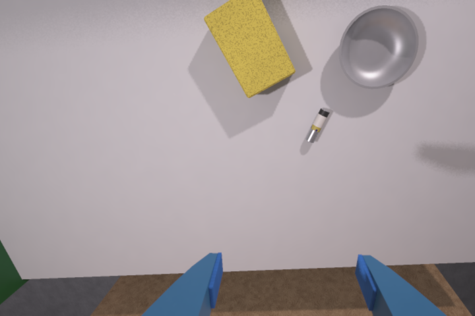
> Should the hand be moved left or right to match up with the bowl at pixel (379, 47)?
right
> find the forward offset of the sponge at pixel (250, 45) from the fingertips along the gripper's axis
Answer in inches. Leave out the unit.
9.4
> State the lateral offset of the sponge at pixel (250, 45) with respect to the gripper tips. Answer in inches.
1.4 to the left
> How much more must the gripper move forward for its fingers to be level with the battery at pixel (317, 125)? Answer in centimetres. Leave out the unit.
25.8
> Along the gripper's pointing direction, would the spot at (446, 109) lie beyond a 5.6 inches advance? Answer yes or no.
yes
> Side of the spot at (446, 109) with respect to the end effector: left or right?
right
